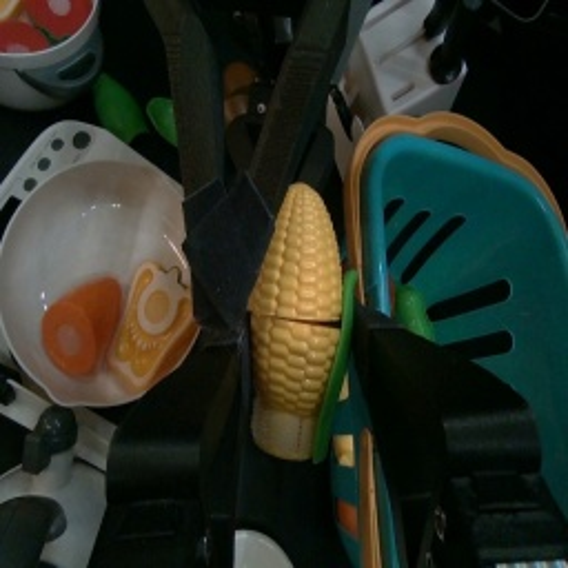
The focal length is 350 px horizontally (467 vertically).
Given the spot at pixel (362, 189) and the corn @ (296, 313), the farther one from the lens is the spot at pixel (362, 189).
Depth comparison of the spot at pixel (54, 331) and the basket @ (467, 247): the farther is the basket @ (467, 247).
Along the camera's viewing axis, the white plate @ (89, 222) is twenty-two centimetres out.
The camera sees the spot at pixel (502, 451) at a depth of seven centimetres.
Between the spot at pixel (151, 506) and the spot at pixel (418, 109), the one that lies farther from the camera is the spot at pixel (418, 109).
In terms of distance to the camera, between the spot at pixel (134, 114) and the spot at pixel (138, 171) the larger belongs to the spot at pixel (134, 114).
